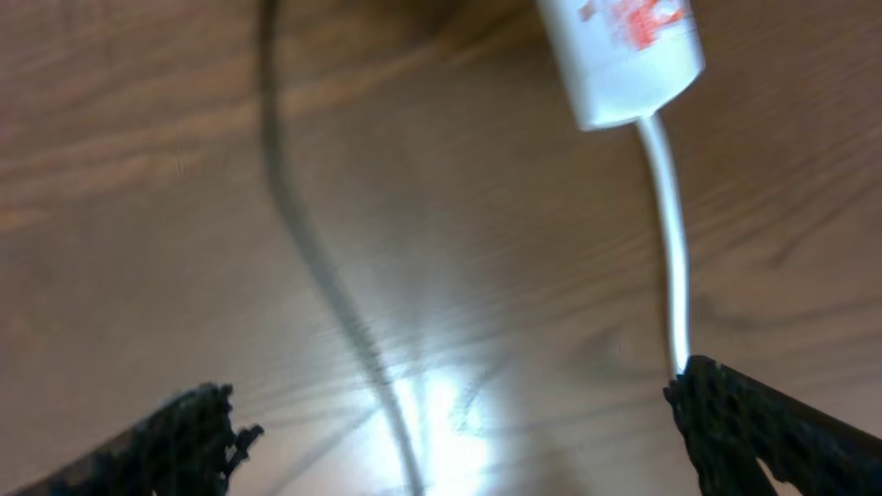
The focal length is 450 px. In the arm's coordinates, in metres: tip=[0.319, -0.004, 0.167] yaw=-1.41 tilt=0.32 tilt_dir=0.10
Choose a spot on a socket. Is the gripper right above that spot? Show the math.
Socket: pixel (623, 48)
Going straight down, the gripper lands at: (432, 273)
Offset right in the image ≈ 0.098 m
Offset up in the image ≈ 0.122 m
Image right, in the arm's axes = (cos(yaw), sin(yaw)) = (cos(-1.41), sin(-1.41)) = (0.160, -0.987)
Image up, in the arm's axes = (-sin(yaw), cos(yaw)) = (0.987, 0.160)
Move = offset right × image right + offset up × image up = 0.098 × (0.160, -0.987) + 0.122 × (0.987, 0.160) = (0.136, -0.077) m
Target = tip + move = (0.319, -0.004) + (0.136, -0.077) = (0.455, -0.081) m
Length of the move = √(0.136² + (-0.077)²) = 0.156 m
Lined up (within 0.02 m)? 0.156 ≥ 0.02, so no
